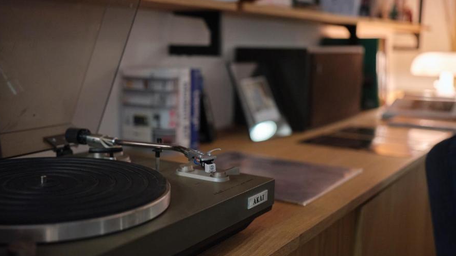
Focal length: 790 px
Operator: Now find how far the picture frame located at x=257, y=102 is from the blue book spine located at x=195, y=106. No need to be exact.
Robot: about 0.3 metres
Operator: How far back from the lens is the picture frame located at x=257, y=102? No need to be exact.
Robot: about 2.5 metres
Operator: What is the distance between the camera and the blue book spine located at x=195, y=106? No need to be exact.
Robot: about 2.3 metres
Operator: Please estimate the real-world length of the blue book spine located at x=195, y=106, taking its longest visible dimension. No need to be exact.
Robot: about 0.2 metres
